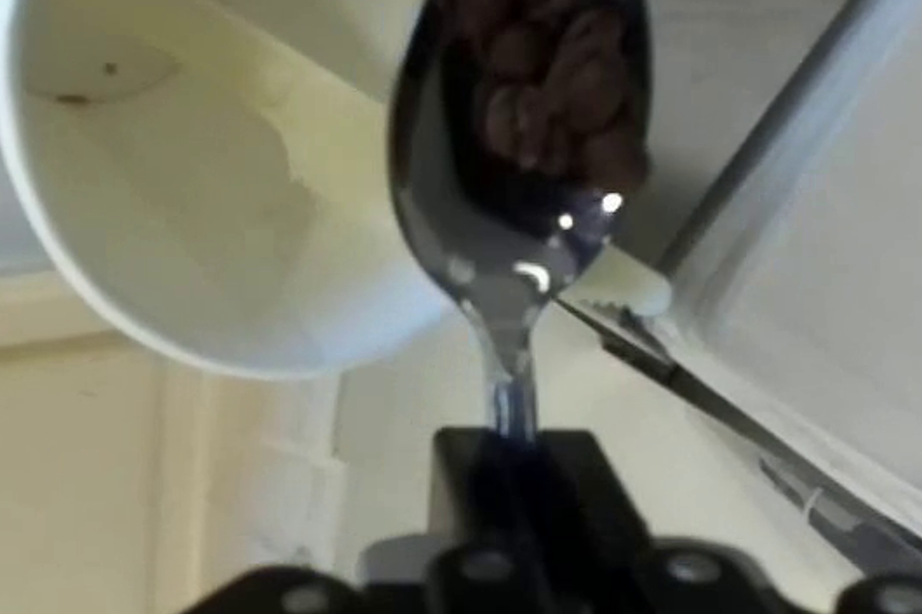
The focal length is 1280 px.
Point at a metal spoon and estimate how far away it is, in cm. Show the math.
Position in the image: (524, 75)
Edges: (392, 104), (633, 190)
Span in pixels = sqrt((633 - 392)^2 + (190 - 104)^2) = 256 px
Actual span: about 3.2 cm
Depth = focal length * actual span / span in pixels = 1280 * 3.2 / 256 = 16.0 cm
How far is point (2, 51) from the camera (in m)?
0.150
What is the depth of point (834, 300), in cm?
21.6
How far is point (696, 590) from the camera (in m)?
0.124
